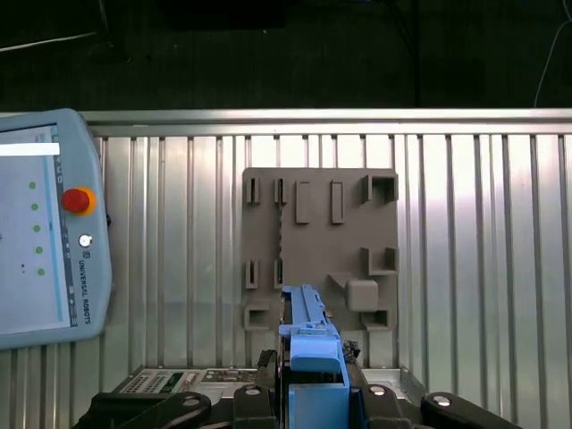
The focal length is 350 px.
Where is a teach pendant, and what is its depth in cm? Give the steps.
Pixel: (45, 232)
Edge pixels: (55, 110), (55, 341)
Size in the image = 341 - 110 = 231 px
Real size ≈ 29.2 cm
Depth = focal length · real size / size in the image = 350 · 29.2 / 231 = 44.2 cm
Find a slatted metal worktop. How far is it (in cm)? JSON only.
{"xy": [483, 251], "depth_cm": 48.1}
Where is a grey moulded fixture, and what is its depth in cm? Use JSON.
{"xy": [318, 232], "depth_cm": 47.1}
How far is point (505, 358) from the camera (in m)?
0.475
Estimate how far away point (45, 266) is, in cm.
44.5
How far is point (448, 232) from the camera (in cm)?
48.2
